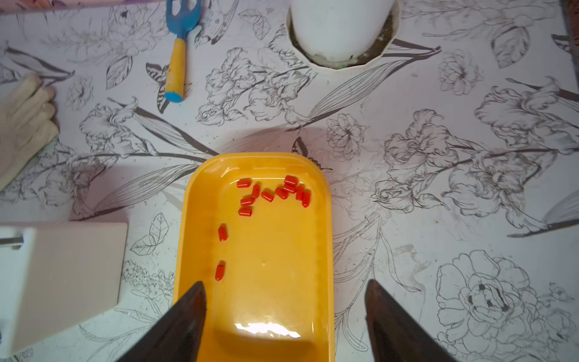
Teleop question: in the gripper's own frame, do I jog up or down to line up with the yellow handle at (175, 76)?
You'd move up.
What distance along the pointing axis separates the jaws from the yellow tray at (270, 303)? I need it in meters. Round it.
Around 0.10m to go.
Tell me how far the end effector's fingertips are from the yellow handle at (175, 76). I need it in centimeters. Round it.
34cm away.
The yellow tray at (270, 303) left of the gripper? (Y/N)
Y.
